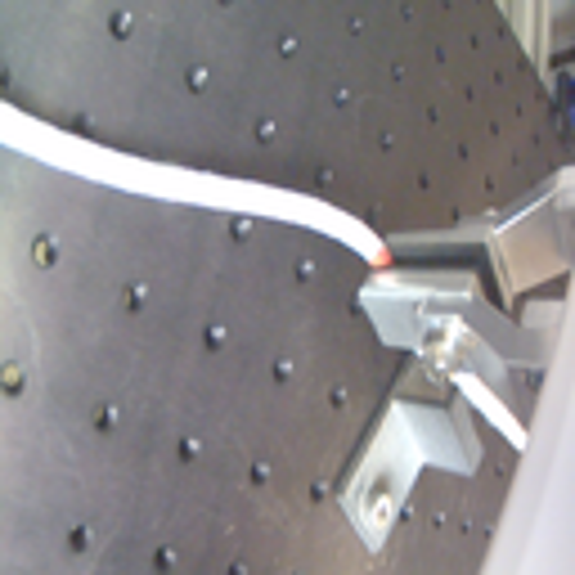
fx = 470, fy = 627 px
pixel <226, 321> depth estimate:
133 mm.
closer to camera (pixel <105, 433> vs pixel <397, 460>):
Pixel <105, 433>.
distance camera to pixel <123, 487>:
114 mm.
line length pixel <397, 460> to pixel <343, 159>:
86 mm.
